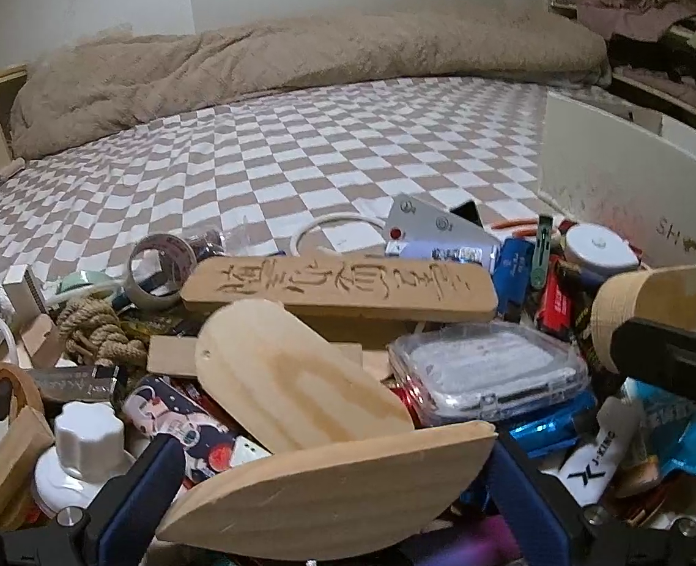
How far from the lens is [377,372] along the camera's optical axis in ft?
0.564

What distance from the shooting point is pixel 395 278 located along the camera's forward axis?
0.644 ft

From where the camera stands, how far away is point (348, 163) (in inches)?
16.92

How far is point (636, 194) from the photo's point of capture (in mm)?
234

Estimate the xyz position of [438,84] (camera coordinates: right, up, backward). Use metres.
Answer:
(0.237, 0.520, -0.860)

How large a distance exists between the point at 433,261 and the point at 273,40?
950 mm

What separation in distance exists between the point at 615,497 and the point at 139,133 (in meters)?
0.910

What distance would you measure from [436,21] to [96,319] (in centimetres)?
112.1

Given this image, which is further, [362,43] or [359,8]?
[359,8]

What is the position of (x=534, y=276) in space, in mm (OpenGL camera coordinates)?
(115, 7, -212)

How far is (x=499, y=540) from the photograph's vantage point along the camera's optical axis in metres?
0.098

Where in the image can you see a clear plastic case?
(492, 371)

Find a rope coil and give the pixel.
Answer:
(98, 328)

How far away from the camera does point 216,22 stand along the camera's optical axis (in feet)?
3.079

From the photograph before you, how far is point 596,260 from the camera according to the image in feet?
0.703

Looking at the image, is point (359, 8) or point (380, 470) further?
point (359, 8)

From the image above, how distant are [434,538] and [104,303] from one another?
0.686 ft

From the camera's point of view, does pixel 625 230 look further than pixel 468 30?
No

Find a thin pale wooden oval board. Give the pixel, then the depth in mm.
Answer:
(327, 491), 80 mm

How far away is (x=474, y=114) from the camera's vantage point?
2.052 feet
